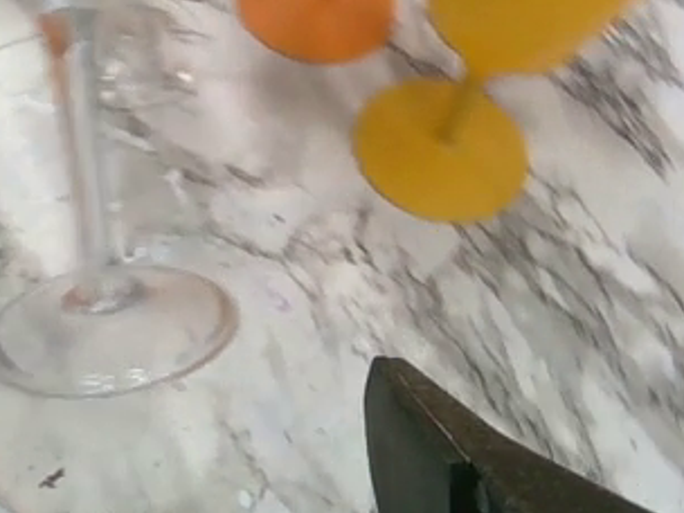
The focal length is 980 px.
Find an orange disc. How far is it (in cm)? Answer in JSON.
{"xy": [327, 28], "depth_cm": 44.4}
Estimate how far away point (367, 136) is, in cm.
41.4
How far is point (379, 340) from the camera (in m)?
0.37
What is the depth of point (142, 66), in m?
0.43
